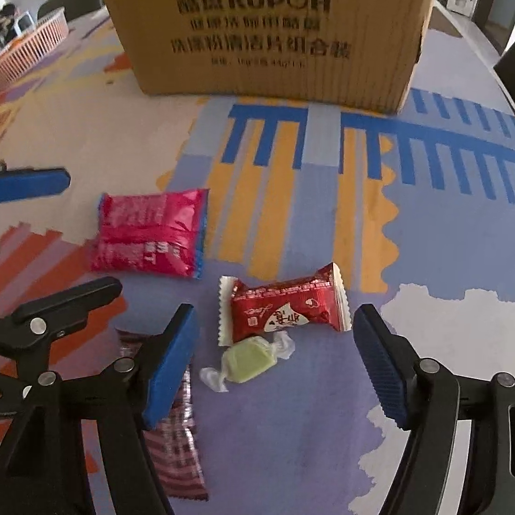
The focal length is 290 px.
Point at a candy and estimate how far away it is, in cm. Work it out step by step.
Location: (317, 299)
Edges: (220, 311), (345, 296)
Size in pixels = sqrt((345 - 220)^2 + (311 - 296)^2) = 126 px
Real size ≈ 6.1 cm
Distance from the camera = focal length * real size / size in pixels = 290 * 6.1 / 126 = 14.0 cm
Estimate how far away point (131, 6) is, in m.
0.142
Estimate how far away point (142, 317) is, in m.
0.146
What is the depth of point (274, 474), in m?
0.105
